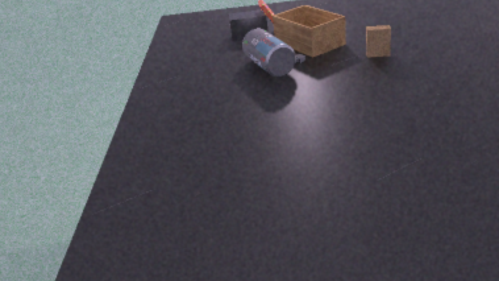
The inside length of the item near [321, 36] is 13 centimetres.
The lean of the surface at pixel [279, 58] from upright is 0°.
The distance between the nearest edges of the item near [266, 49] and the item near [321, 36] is 5 centimetres.
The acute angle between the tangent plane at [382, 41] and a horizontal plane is 90°.
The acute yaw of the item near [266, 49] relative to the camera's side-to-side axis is 66°.
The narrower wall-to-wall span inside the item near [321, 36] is 9 centimetres.
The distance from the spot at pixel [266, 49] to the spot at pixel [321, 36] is 15 centimetres.
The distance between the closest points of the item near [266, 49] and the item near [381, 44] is 15 centimetres.
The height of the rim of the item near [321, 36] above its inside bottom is 6 centimetres.
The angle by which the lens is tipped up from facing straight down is 58°.
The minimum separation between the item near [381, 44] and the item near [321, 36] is 7 centimetres.
